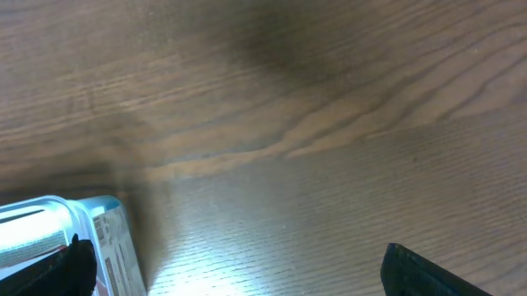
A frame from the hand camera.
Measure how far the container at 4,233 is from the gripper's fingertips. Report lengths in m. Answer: 0.216
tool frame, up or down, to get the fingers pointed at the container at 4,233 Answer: down
